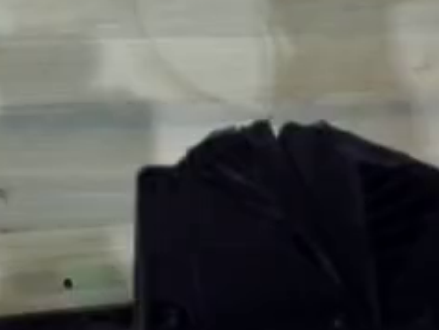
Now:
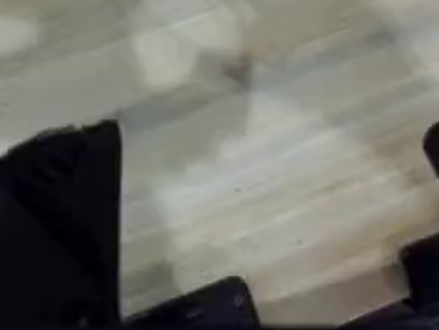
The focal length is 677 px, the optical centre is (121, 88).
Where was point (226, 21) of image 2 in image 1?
[267, 50]
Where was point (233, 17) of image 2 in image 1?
[275, 49]
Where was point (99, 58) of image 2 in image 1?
[148, 48]
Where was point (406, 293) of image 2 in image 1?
out of view
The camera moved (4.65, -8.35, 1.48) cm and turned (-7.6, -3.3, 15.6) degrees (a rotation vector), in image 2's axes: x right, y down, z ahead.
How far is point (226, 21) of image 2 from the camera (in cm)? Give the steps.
In image 1: (267, 50)
Lens distortion: small
Without the rotation = (267, 50) rotated by (7.6, 3.3, -15.6) degrees = (283, -86)
Disparity in y = -86 - 21 = -107 px
Pixels from centre = -86 - 88 = -174 px
Depth = (focal length × move down - pixels from centre × move ahead) / disparity = (677 × (-8.35) - (-174) × 1.48) / (-107) = (-5652.95 - (-257.52)) / (-107) = -5395.43 / (-107) = 50.4 cm
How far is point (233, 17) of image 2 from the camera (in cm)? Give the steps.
In image 1: (275, 49)
Lens distortion: small
Without the rotation = (275, 49) rotated by (7.6, 3.3, -15.6) degrees = (291, -90)
Disparity in y = -90 - 17 = -107 px
Pixels from centre = -90 - 88 = -178 px
Depth = (focal length × move down - pixels from centre × move ahead) / disparity = (677 × (-8.35) - (-178) × 1.48) / (-107) = (-5652.95 - (-263.44)) / (-107) = -5389.51 / (-107) = 50.4 cm
